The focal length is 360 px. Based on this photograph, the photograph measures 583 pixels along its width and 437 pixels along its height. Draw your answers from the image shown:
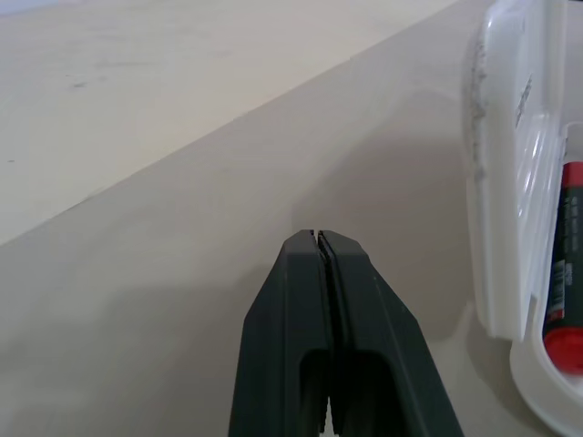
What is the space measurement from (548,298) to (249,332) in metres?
0.096

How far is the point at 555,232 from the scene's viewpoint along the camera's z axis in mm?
129

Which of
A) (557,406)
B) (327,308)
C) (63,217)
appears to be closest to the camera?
(327,308)

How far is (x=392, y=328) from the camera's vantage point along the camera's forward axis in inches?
2.41

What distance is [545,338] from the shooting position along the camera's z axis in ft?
0.326

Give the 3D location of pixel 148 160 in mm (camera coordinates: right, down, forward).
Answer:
(-70, -29, 176)

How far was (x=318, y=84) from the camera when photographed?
0.796ft

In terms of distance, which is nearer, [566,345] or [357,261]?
[357,261]

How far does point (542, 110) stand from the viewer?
0.169 m

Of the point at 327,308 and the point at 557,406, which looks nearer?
the point at 327,308

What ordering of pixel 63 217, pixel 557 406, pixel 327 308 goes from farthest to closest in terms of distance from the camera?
pixel 63 217, pixel 557 406, pixel 327 308

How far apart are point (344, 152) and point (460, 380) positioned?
11.5 centimetres

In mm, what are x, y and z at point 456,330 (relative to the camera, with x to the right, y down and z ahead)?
(51, 34, 109)

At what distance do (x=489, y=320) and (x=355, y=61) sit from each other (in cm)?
22.8

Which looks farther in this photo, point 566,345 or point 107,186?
point 107,186

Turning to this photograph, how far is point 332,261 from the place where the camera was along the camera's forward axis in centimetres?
7.4

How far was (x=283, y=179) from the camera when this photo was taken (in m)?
0.165

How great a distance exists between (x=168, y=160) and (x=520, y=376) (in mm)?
164

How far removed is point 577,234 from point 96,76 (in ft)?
0.954

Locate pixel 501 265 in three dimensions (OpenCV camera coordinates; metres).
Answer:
(0.056, 0.012, 0.095)

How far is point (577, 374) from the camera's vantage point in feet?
0.326

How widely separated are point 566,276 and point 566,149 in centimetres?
9.0

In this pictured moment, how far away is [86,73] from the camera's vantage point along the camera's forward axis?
0.257 meters
